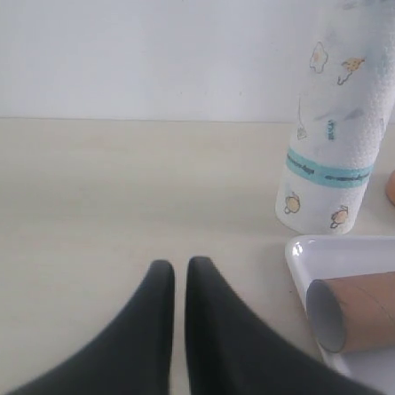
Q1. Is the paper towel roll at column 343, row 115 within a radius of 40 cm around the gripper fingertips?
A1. Yes.

